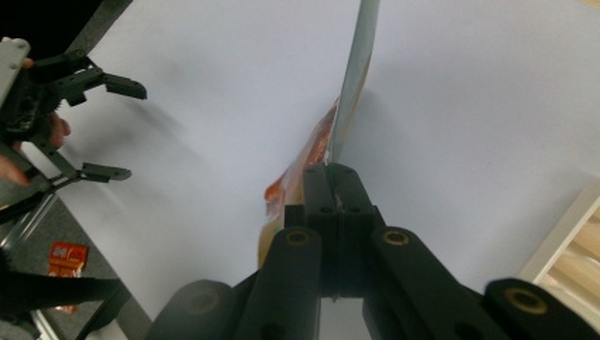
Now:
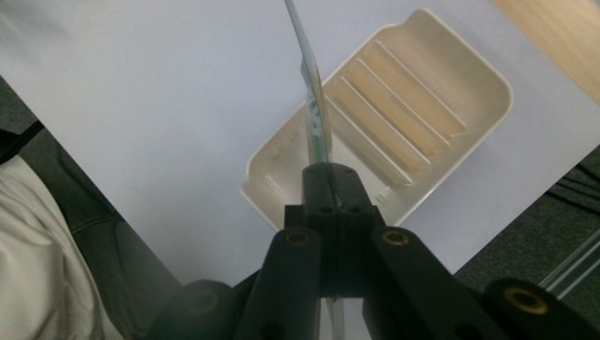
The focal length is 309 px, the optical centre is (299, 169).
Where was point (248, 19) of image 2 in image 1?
[383, 164]
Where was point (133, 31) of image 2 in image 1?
[242, 195]
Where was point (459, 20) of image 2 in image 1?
out of view
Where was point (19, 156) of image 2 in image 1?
[116, 322]
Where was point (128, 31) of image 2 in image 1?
[235, 195]
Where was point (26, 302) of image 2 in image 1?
out of view
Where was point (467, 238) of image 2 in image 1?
out of view
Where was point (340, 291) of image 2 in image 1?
on the gripper
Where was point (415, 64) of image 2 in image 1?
out of view
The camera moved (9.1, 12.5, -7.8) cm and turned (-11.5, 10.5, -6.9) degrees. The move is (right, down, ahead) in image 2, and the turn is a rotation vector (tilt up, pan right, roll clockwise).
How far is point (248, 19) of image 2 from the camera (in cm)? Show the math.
In image 1: (383, 164)
Lens distortion: small
Without the rotation = (383, 164) rotated by (11.5, -10.5, 6.9) degrees = (329, 109)
Shift in y = 109 − 19 = 90 px
Pixels from centre = 109 − 169 = -60 px
Depth = (focal length × move down − pixels from centre × move ahead) ÷ shift = (309 × 12.5 − (-60) × (-7.8)) ÷ 90 = (3862.5 − 468) ÷ 90 = 3394.5 ÷ 90 = 37.7 cm
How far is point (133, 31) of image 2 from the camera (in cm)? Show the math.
In image 1: (242, 195)
Lens distortion: small
Without the rotation = (242, 195) rotated by (11.5, -10.5, 6.9) degrees = (181, 121)
Shift in y = 121 − 31 = 90 px
Pixels from centre = 121 − 169 = -48 px
Depth = (focal length × move down − pixels from centre × move ahead) ÷ shift = (309 × 12.5 − (-48) × (-7.8)) ÷ 90 = (3862.5 − 374.4) ÷ 90 = 3488.1 ÷ 90 = 38.8 cm
